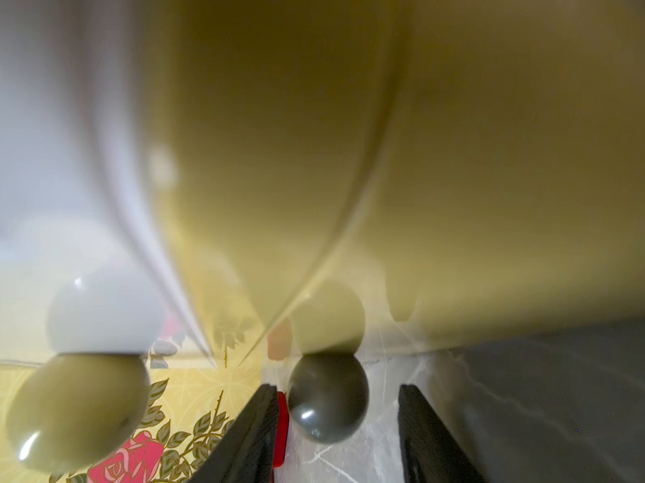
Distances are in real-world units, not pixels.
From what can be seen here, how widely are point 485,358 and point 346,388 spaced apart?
44 mm

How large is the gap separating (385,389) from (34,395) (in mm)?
118

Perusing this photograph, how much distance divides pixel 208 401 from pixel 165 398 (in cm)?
8.6

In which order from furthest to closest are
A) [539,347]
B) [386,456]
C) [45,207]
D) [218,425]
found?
[218,425] > [386,456] > [539,347] > [45,207]

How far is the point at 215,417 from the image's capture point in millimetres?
587

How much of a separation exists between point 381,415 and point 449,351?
0.06 metres

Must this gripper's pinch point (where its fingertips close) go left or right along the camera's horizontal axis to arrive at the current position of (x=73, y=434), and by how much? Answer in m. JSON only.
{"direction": "left", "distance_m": 0.063}

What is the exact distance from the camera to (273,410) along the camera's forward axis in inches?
3.60

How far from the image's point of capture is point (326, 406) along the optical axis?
88 millimetres

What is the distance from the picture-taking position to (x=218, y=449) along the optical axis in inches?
2.63

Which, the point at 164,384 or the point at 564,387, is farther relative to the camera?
the point at 164,384

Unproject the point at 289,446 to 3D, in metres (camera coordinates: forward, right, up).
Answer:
(0.257, -0.031, -0.181)

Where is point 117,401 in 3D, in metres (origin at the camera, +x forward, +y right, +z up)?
(0.071, -0.052, -0.038)

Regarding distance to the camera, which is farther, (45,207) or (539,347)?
(539,347)

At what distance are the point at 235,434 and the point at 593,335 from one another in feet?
0.29

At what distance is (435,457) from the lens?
6.3cm

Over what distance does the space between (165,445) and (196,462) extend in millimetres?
70

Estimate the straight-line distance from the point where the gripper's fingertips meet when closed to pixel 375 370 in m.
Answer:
0.05

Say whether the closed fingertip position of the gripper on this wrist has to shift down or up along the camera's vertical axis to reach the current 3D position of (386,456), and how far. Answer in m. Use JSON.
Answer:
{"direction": "down", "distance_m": 0.038}

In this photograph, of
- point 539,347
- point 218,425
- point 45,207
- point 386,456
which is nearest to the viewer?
point 45,207

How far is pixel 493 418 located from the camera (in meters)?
0.07

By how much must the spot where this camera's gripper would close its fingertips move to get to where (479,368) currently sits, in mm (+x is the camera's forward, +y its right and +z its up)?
(-13, 44, 15)

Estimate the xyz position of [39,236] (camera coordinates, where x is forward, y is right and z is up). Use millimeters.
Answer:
(44, -44, 1)

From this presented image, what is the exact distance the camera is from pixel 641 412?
0.05 metres

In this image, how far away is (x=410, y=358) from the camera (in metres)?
0.11

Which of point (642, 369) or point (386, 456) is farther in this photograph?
point (386, 456)

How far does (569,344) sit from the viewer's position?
0.198 feet
